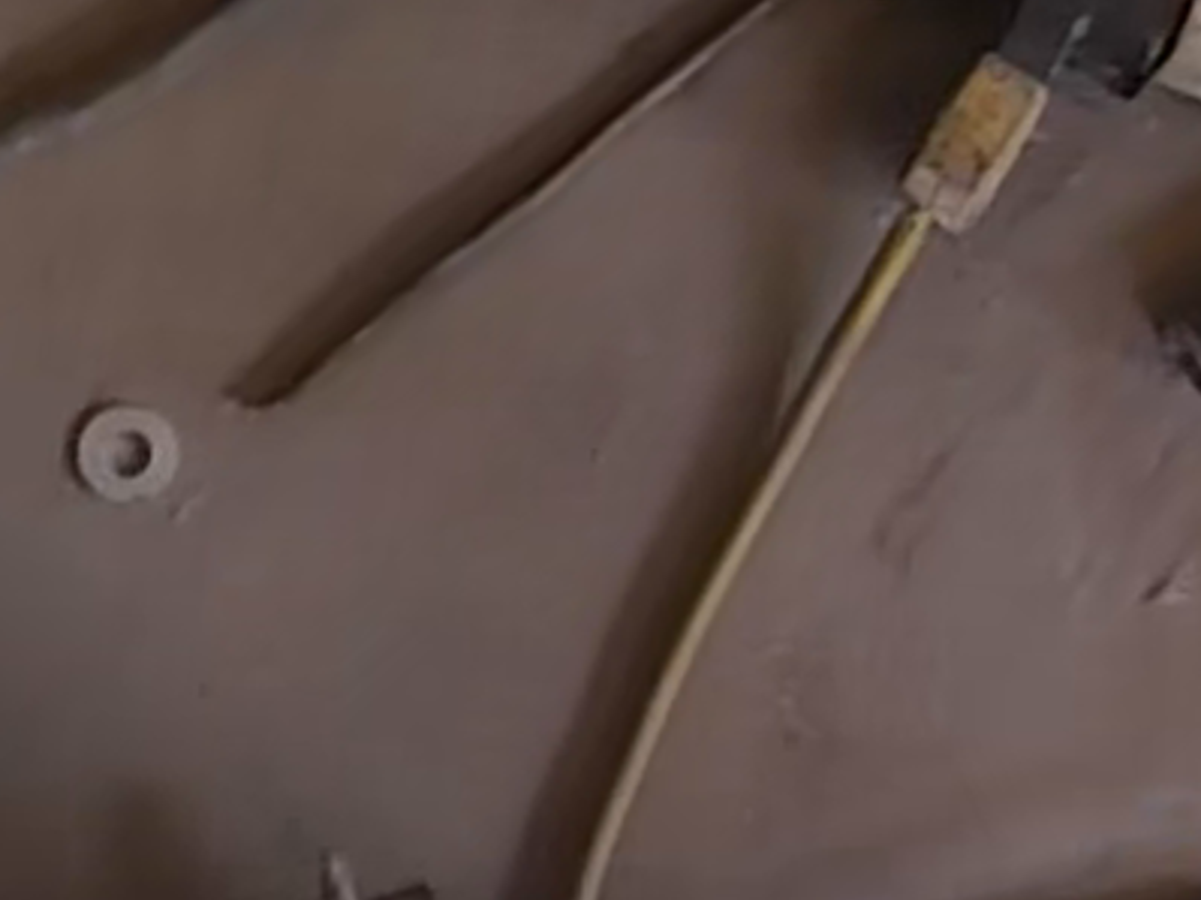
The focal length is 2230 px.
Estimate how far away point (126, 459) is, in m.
0.55
